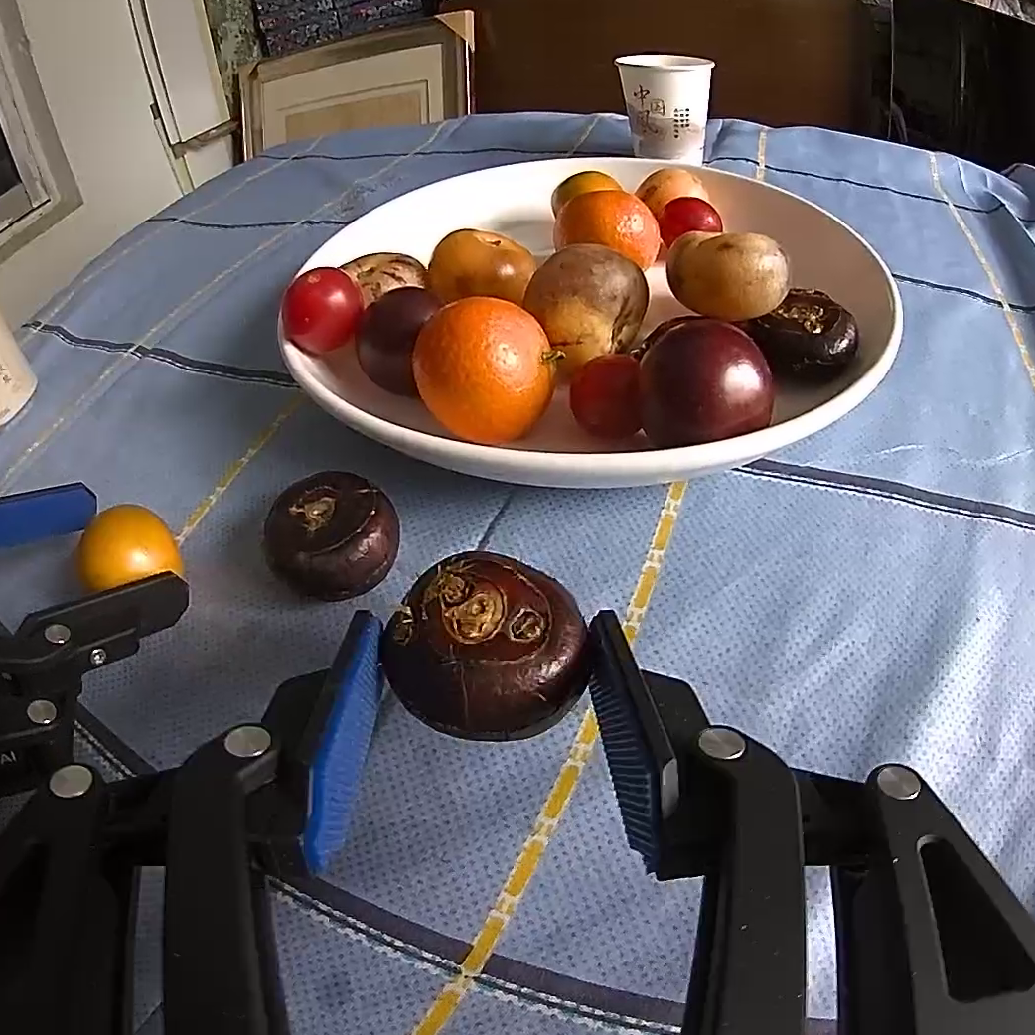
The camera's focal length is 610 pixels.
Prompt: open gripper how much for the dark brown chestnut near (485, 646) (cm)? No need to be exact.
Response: Around 4 centimeters

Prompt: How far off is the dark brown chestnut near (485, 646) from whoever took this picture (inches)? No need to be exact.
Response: Around 4 inches

